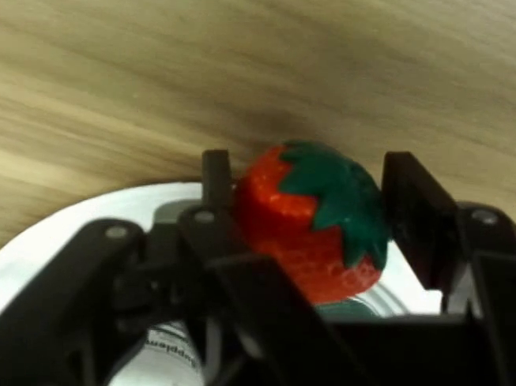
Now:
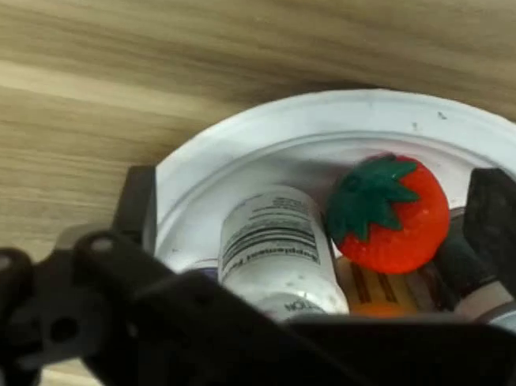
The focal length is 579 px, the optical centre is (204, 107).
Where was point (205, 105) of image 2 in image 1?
[74, 177]
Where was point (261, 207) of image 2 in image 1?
hidden
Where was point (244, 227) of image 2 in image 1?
hidden
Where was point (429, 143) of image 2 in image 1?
hidden
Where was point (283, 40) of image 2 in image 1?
[160, 121]
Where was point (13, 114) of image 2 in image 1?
out of view
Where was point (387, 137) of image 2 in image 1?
hidden
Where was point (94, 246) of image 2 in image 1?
on the gripper
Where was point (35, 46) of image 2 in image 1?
out of view
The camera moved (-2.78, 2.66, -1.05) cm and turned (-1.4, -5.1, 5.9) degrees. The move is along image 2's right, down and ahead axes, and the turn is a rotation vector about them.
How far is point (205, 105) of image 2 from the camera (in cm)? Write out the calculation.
In image 1: (74, 177)
Lens distortion: small
Corrected for the turn = (74, 177) rotated by (1.4, 5.1, -5.9) degrees = (134, 172)
Disparity in x = 134 − 205 = -71 px
Pixels from centre = 134 − 204 = -70 px
Depth = (focal length × move right − pixels from centre × move ahead) / disparity = (579 × (-2.78) − (-70) × (-1.05)) / (-71) = (-1609.62 − 73.5) / (-71) = -1683.12 / (-71) = 23.7 cm
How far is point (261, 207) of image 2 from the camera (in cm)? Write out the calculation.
In image 1: hidden, so can't triangulate
Depth ≈ 23.1 cm
